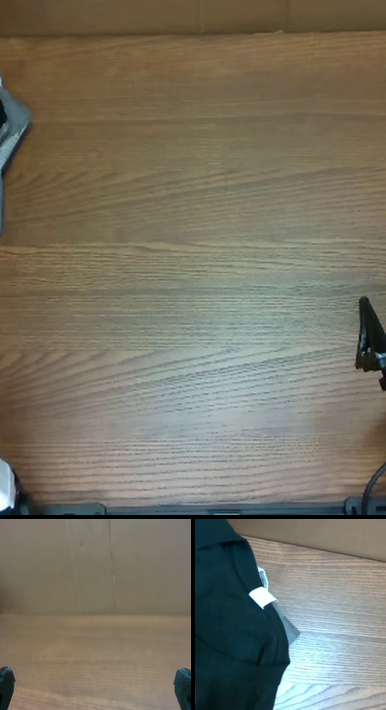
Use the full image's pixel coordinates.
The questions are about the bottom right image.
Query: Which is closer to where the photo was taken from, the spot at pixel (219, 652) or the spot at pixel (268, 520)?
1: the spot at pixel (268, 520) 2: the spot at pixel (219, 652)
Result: 2
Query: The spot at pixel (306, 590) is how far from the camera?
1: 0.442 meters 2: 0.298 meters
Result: 1
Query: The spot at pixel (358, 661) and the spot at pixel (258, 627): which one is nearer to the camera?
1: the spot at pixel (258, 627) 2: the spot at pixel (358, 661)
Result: 1
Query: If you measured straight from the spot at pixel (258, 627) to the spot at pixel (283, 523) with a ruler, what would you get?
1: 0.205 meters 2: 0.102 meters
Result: 1
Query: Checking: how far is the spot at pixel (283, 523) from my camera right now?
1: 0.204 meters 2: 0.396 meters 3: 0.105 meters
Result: 2
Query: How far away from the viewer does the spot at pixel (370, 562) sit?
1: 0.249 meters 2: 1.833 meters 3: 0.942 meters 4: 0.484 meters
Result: 4
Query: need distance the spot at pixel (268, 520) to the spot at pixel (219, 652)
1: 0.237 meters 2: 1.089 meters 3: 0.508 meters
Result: 1
